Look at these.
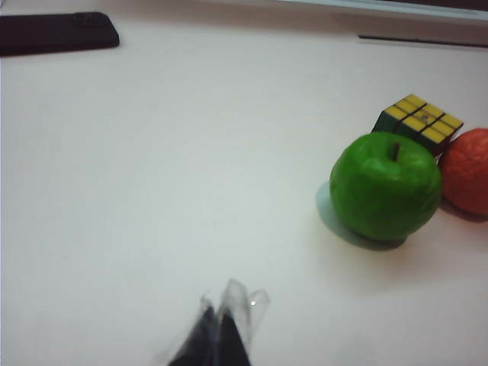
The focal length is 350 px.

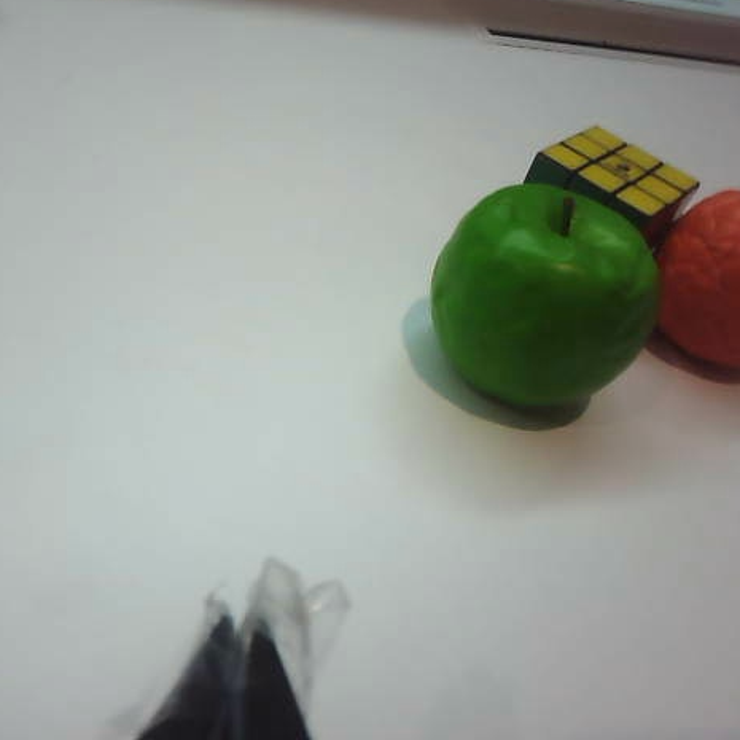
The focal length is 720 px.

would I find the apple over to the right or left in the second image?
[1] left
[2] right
2
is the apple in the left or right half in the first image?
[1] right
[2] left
1
